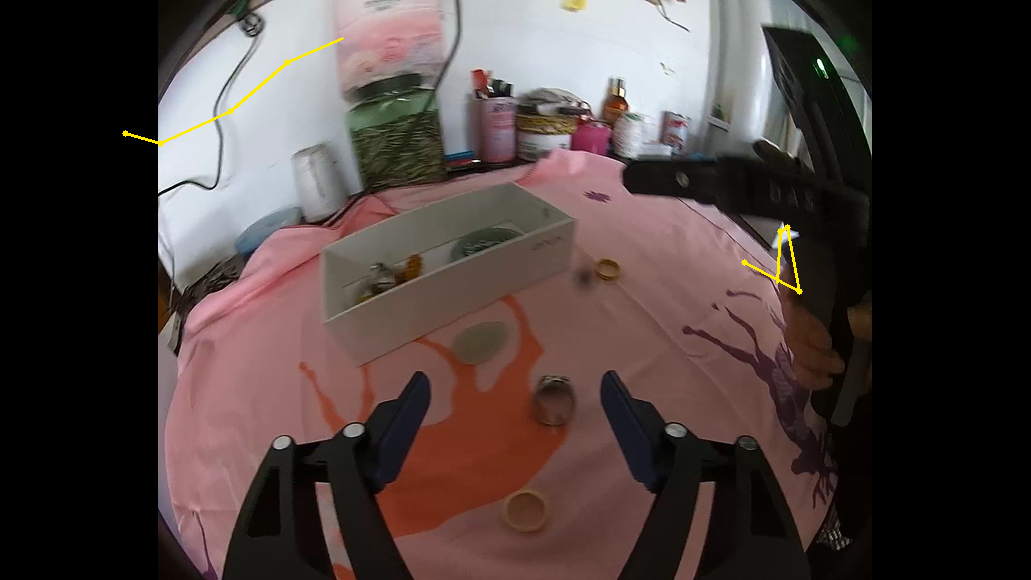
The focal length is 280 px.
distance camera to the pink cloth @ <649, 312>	189 mm.
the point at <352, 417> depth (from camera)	135 mm.
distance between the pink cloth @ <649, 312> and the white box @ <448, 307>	144 mm.
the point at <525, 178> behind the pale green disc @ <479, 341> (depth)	164 mm.
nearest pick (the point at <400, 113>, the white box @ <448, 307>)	The white box @ <448, 307>.
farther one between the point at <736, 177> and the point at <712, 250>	The point at <712, 250>.
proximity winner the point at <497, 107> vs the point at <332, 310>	The point at <332, 310>.
